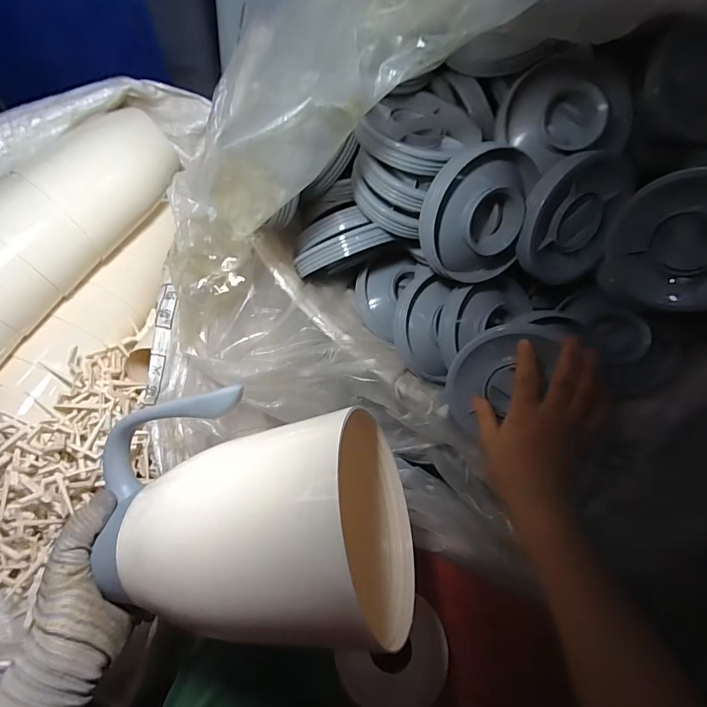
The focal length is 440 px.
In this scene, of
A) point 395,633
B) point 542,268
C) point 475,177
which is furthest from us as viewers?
point 542,268

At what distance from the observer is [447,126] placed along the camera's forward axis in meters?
0.505

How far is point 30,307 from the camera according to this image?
49.5 centimetres

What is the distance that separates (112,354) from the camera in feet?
1.914

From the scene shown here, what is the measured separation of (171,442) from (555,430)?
400 mm

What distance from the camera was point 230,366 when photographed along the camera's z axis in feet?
1.590

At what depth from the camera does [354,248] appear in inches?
20.71

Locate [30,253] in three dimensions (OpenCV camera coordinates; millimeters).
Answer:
(-373, -114, 483)

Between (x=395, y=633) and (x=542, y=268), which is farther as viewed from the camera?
(x=542, y=268)

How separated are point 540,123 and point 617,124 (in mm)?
83

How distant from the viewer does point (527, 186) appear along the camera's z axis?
488 millimetres

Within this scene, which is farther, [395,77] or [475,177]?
[475,177]

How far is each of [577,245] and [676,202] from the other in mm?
93

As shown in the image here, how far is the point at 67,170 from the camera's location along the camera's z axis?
511 mm

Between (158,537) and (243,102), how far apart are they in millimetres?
382

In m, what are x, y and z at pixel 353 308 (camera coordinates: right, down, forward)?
(-0.003, -0.059, 0.588)

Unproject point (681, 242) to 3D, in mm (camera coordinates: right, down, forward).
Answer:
(342, -116, 499)

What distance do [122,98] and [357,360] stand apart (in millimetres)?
468

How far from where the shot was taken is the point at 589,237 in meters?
0.534

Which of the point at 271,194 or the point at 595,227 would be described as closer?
the point at 271,194

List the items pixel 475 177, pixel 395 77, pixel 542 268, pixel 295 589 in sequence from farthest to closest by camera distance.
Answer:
pixel 542 268, pixel 475 177, pixel 395 77, pixel 295 589

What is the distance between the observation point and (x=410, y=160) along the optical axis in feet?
1.529

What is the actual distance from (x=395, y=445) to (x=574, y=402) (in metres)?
0.201
